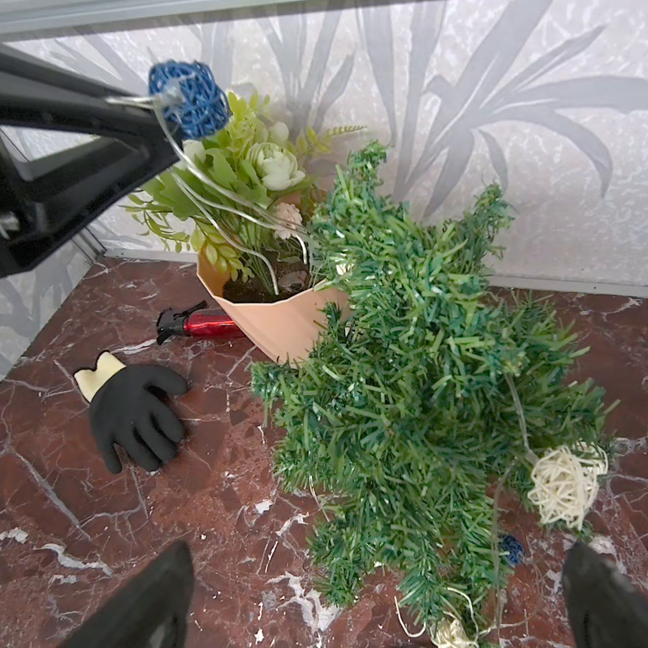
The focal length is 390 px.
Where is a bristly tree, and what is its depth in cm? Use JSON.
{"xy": [410, 368], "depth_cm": 18.9}
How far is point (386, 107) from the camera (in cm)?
49.5
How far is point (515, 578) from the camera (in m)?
0.41
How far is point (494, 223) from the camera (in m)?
0.25
